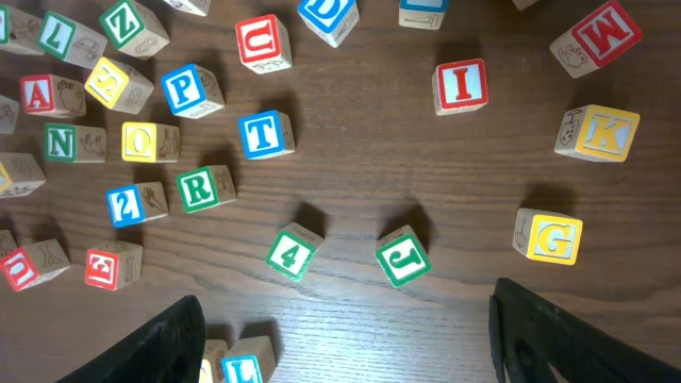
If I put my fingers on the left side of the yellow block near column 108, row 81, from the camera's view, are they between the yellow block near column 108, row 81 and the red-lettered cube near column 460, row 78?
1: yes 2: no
2
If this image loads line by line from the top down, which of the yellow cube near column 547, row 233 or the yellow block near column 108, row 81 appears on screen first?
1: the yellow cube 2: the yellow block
2
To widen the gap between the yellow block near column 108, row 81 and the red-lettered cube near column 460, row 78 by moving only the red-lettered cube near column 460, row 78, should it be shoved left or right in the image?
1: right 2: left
1
